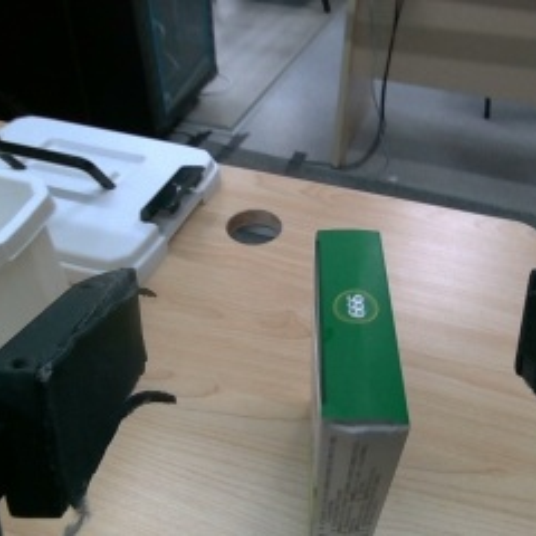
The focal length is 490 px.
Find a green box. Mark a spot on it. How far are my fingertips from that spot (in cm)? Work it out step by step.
Where the fingertips would meet: pixel (329, 296), depth ≈ 11.2 cm
Green box: pixel (360, 416), depth ≈ 14.5 cm
Forward = object depth - fingertip depth = 14.5 - 11.2 = 3.3 cm
Right of the fingertips ≈ 1.2 cm
Down from the fingertips ≈ 3.8 cm
Straight-line distance = √(forward² + right² + down²) = √(3.3² + 1.2² + 3.8²) = 5.2 cm
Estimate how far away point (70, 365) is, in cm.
6.7
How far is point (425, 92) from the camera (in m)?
2.155
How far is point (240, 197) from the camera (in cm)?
46.4
